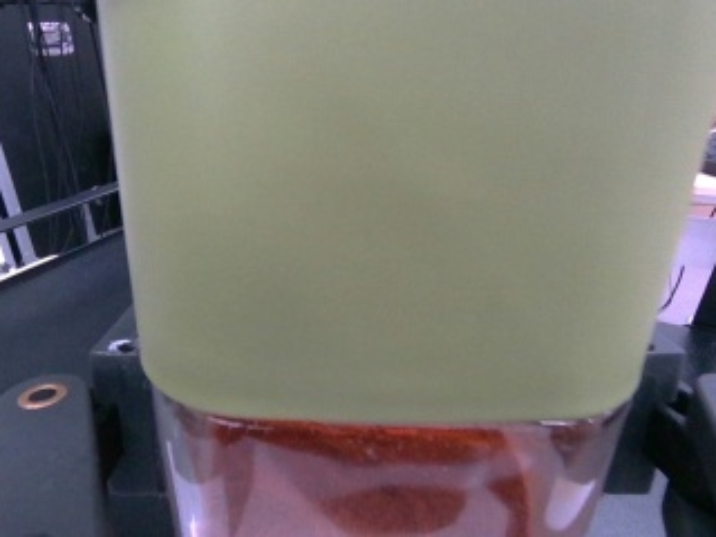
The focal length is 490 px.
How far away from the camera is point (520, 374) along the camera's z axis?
5.8 cm

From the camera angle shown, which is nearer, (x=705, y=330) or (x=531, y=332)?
(x=531, y=332)

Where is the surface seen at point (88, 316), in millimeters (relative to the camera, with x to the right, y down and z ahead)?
(-129, 23, 222)

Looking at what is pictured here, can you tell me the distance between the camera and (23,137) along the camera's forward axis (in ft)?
5.30

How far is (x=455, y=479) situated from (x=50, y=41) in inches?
82.47

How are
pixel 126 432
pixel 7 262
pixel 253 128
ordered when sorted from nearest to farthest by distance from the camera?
pixel 253 128 < pixel 126 432 < pixel 7 262

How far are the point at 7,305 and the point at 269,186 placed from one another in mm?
242

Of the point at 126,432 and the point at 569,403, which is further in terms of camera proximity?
the point at 126,432

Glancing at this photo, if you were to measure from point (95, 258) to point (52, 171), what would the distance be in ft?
5.89

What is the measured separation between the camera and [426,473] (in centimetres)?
6.2

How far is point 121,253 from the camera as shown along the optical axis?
0.28 metres

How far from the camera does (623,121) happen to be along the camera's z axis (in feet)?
0.16

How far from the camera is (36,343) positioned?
0.20 metres

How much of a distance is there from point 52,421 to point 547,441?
67 millimetres

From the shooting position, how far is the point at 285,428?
0.06 meters

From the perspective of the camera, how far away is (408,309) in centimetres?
5.5

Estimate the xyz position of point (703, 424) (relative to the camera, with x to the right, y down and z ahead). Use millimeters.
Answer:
(48, 22, 72)

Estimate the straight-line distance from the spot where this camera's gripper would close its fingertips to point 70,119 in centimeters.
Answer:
203.6

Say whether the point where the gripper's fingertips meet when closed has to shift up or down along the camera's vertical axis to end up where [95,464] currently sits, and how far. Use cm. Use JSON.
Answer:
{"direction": "down", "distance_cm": 1.9}

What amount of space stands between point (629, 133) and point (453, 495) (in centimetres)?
4.6

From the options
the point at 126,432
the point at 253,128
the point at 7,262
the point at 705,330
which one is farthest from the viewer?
the point at 7,262

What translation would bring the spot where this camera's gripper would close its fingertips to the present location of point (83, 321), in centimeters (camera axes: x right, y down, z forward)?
(-12.8, 1.9, 10.6)

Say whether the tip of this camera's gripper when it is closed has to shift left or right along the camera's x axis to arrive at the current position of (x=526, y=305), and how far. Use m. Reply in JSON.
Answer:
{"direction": "right", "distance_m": 0.020}

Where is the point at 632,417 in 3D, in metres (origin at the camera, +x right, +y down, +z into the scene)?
(0.047, 0.026, 0.087)

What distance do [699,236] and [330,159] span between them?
1.70 meters

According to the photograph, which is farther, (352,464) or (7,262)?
(7,262)

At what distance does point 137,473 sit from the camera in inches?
3.28
